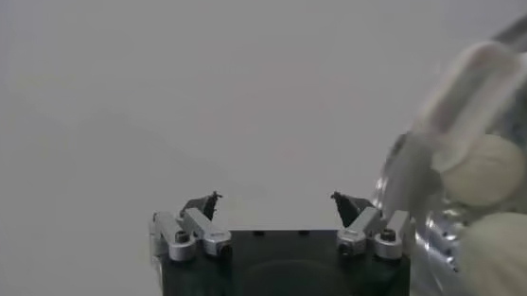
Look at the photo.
Lengthwise, the baozi at (485, 169) comes in at around 7.6 centimeters.
Going straight from the steamer at (400, 180) to the baozi at (485, 169) covers 7.8 centimeters.
